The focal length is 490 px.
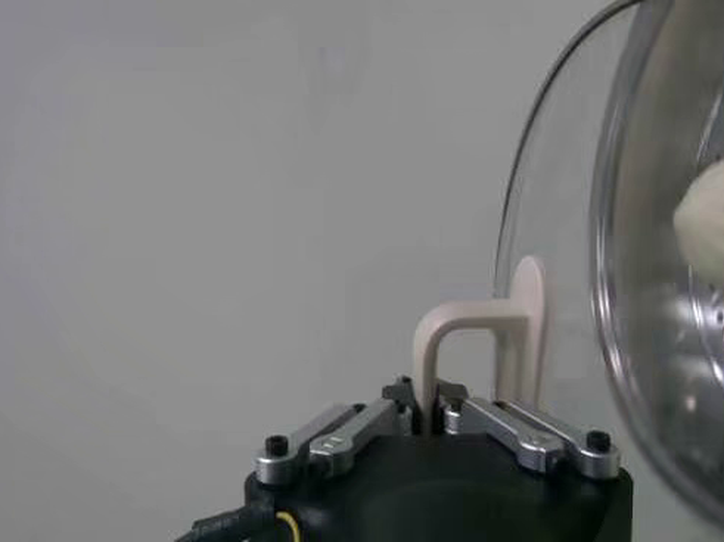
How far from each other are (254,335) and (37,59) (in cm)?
39.3

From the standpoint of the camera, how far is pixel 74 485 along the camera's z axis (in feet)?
1.998

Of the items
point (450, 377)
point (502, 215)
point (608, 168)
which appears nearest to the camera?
point (608, 168)

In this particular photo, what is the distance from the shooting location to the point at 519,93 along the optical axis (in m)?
0.504

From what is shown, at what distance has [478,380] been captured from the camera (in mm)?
535

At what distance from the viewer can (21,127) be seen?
1.901 feet

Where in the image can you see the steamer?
(645, 383)

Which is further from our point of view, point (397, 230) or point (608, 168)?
point (397, 230)

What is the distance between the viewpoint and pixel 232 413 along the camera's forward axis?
575mm

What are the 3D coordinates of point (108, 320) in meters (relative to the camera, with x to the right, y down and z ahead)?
(-0.294, 0.058, 0.583)

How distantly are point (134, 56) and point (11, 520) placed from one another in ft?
1.905

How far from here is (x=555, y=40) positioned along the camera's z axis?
0.496 meters

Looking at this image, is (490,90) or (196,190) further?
(196,190)

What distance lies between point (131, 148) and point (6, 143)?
151 mm

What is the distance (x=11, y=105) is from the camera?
578 mm

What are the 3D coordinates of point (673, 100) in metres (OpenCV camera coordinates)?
(0.206, -0.113, 0.306)

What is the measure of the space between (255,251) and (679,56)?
428 mm

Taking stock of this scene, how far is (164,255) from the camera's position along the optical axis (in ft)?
1.866
